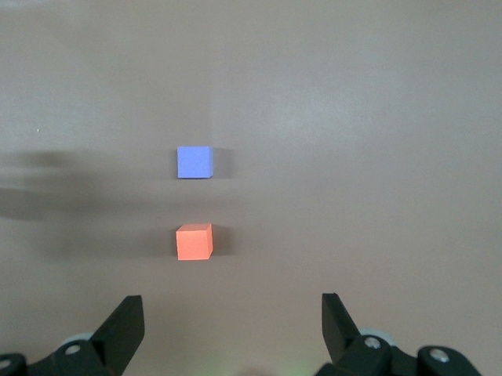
**Question:** gripper aperture needed for the small light sky-blue matte cube at (194, 158)? Roughly is fine.
**Answer:** 3 inches

**Question:** What's the camera depth reading for the orange block at (194, 238)? Roughly is fine.
**Answer:** 24 inches

**Question:** Roughly how far is the small light sky-blue matte cube at (194, 158) from the orange block at (194, 238) in the actual scene? Roughly is fine.
**Answer:** 6 inches

